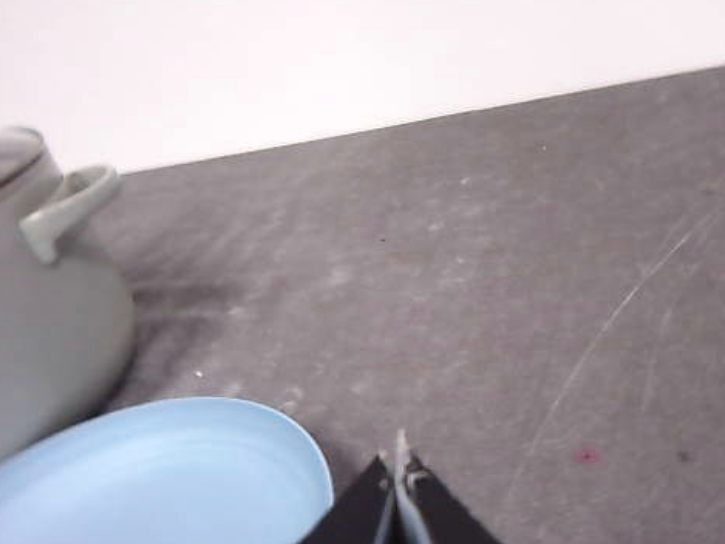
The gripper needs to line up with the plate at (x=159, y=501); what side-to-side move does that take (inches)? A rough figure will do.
left by 4
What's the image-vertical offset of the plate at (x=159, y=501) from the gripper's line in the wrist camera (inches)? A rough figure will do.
down by 5
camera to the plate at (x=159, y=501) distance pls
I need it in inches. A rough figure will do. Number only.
13
